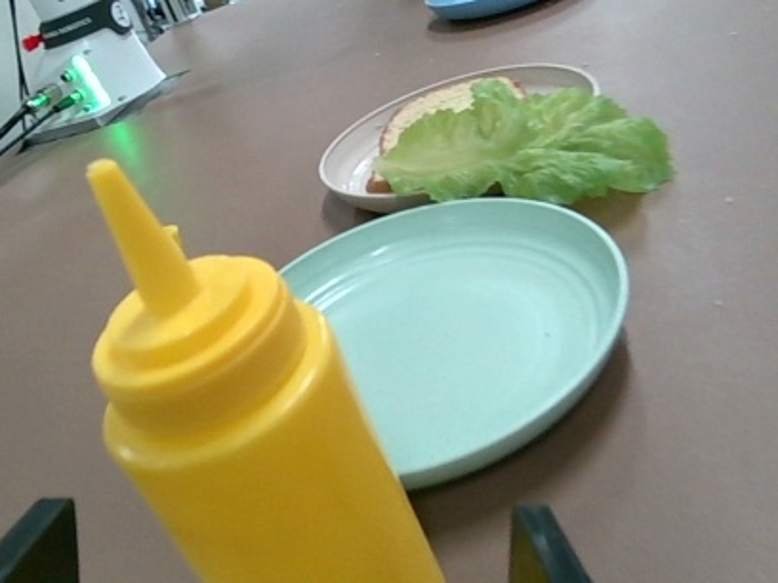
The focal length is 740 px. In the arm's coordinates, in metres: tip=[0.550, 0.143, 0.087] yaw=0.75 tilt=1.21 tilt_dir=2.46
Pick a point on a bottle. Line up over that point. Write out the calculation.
Bottle: at (290, 498)
Where the gripper would land: (301, 519)
Gap right in the image ≈ 0.011 m
Gap up in the image ≈ -0.022 m (measured in the arm's xy plane; from this camera angle, the point appears above the landing spot)
Image right, in the arm's axes = (cos(yaw), sin(yaw)) = (cos(0.75), sin(0.75)) = (0.732, 0.682)
Image up, in the arm's axes = (-sin(yaw), cos(yaw)) = (-0.682, 0.732)
Move = gap right × image right + gap up × image up = 0.011 × (0.732, 0.682) + (-0.022) × (-0.682, 0.732) = (0.023, -0.009) m
Goal = tip + move = (0.550, 0.143) + (0.023, -0.009) = (0.573, 0.134) m
Distance to move = √(0.023² + (-0.009)²) = 0.025 m
Lined up before the move (within 0.02 m)? 0.025 ≥ 0.02, so no
